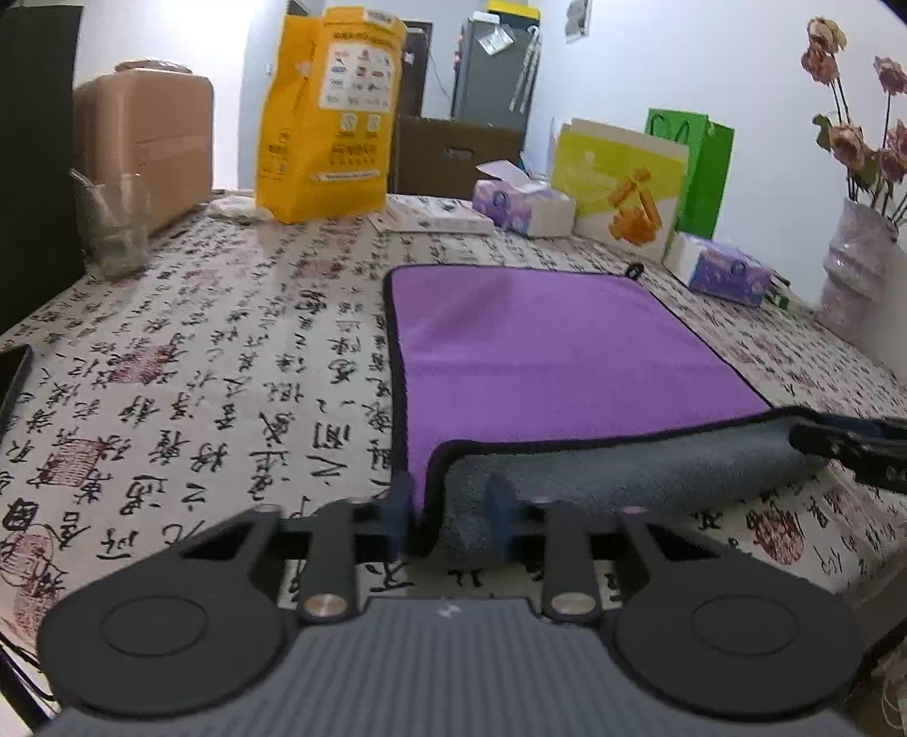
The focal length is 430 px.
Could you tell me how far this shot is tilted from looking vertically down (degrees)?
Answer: 57
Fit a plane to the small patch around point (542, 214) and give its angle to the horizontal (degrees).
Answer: 86
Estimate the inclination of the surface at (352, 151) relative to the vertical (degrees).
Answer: 8
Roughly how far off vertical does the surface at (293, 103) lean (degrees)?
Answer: 4
